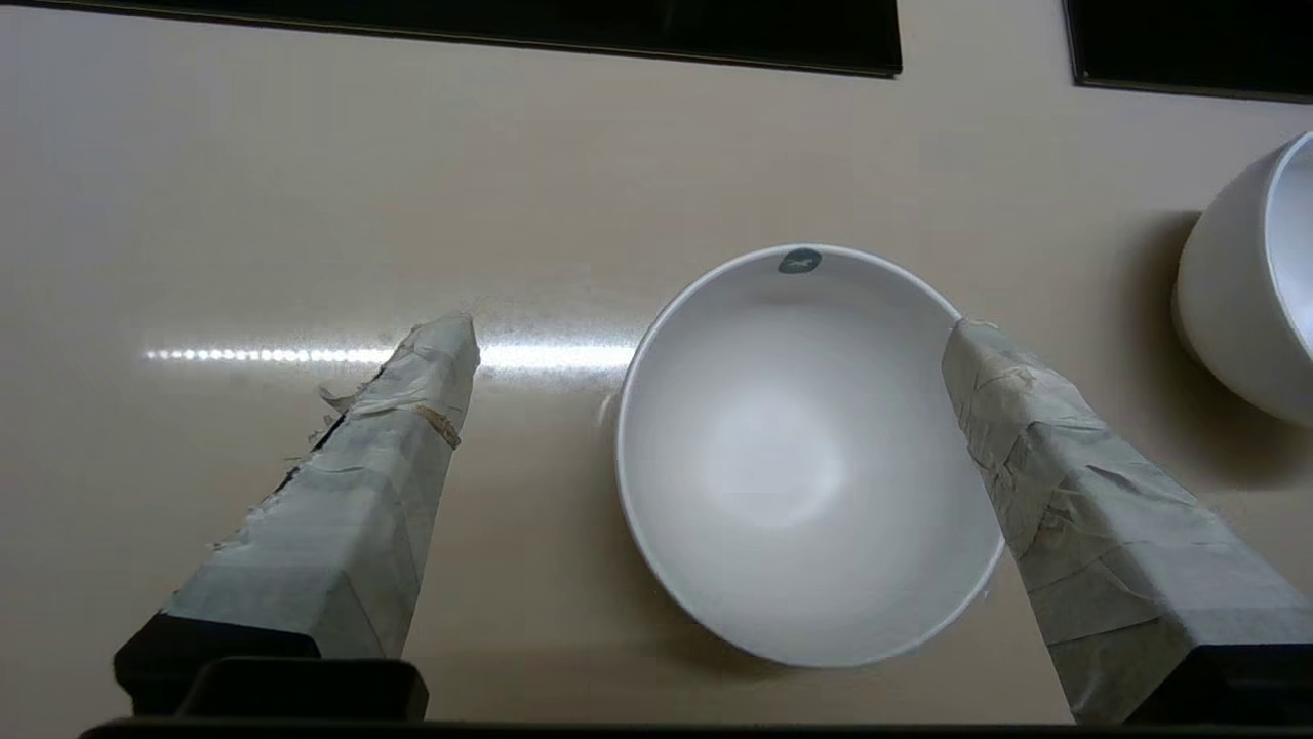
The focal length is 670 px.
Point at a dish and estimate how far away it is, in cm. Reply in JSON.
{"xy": [799, 462], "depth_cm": 23.1}
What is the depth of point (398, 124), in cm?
24.3
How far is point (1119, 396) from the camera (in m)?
0.278
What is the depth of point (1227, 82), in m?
0.314
